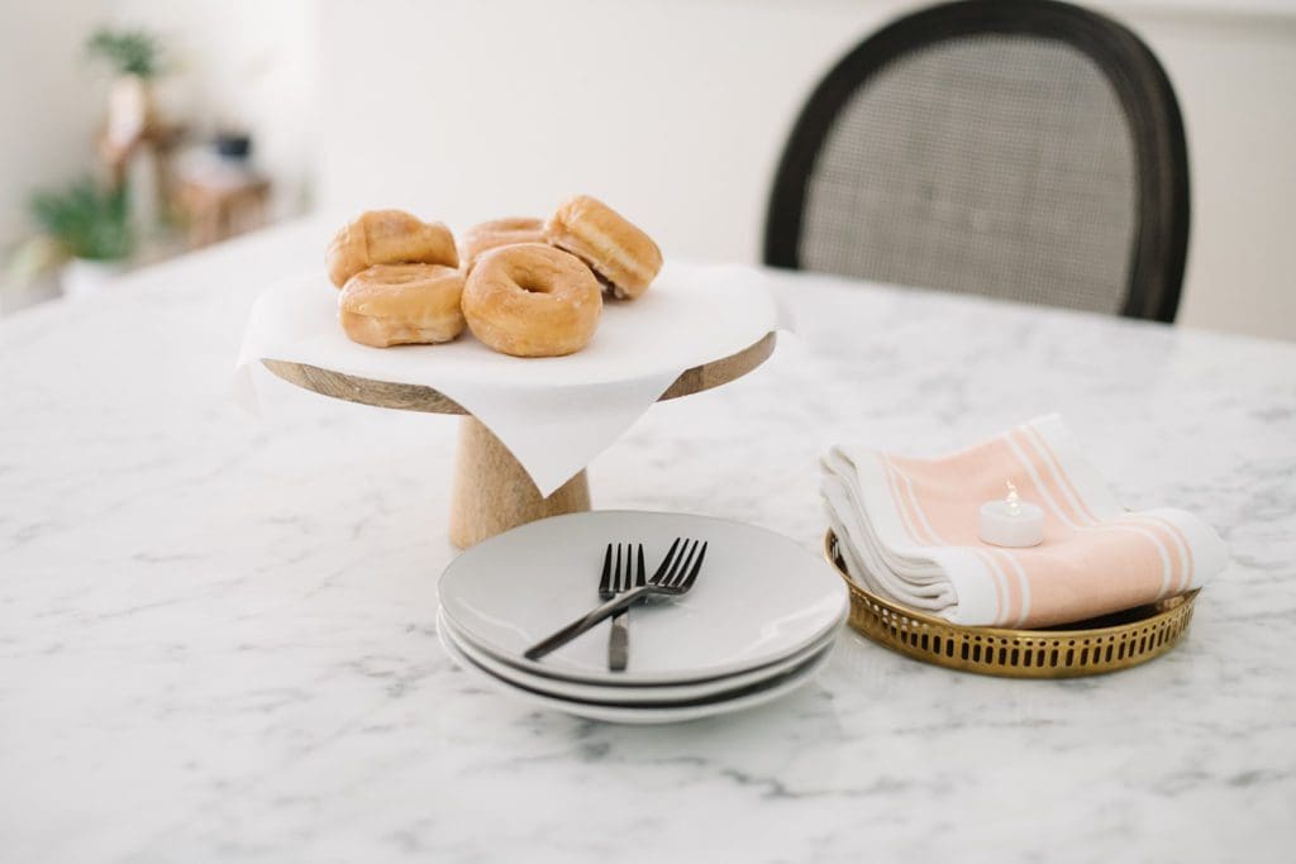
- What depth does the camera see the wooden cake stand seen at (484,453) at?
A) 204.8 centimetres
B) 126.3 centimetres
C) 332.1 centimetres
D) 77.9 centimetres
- B
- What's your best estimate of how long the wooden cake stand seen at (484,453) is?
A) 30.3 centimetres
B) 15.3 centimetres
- A
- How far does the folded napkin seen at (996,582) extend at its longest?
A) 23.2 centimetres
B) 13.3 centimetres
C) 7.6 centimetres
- A
